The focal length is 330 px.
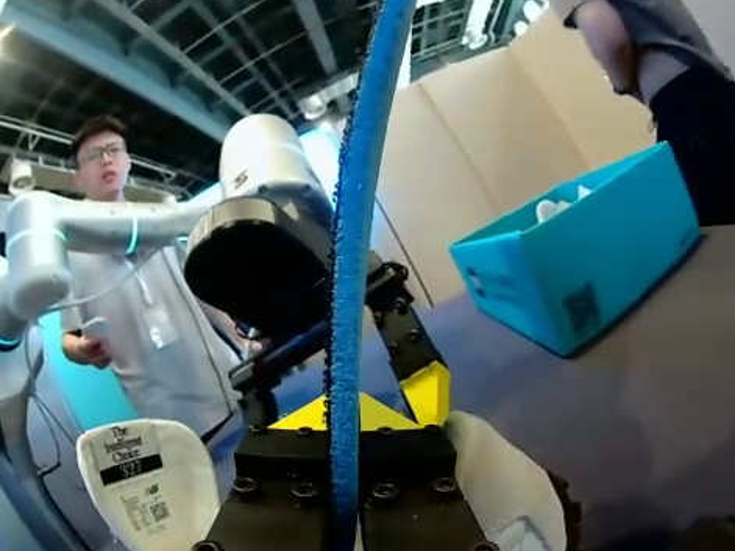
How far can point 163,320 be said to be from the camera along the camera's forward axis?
71.1 centimetres

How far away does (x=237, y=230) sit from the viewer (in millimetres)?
155

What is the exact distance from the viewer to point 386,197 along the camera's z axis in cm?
201.0

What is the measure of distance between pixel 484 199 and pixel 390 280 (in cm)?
195.0

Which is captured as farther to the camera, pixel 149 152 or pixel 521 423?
pixel 149 152

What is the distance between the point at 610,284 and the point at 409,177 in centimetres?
180.5

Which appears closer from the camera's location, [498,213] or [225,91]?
[498,213]

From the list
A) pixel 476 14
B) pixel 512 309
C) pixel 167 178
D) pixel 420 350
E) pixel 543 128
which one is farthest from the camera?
pixel 167 178

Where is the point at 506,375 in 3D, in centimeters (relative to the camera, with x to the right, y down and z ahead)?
(15.9, 11.3, 33.8)

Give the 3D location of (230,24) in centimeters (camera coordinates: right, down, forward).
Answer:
(-199.3, -379.8, 355.1)

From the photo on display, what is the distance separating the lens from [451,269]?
2.00 metres

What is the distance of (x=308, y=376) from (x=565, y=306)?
2.199 feet

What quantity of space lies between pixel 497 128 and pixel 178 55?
4625 millimetres

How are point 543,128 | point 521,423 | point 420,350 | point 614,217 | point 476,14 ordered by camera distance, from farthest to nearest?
point 476,14
point 543,128
point 614,217
point 521,423
point 420,350

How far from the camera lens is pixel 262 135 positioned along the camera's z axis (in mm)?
290

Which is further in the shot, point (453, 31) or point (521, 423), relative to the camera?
point (453, 31)

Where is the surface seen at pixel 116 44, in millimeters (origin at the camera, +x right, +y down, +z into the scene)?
(-3331, -3159, 2601)

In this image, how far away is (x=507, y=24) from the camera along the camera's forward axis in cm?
422.2

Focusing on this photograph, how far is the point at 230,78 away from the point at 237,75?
15.0cm

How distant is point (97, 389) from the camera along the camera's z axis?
1.66 metres

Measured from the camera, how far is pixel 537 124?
5.928 feet

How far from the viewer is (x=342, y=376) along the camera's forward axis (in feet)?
0.23

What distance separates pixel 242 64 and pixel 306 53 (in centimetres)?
117.4
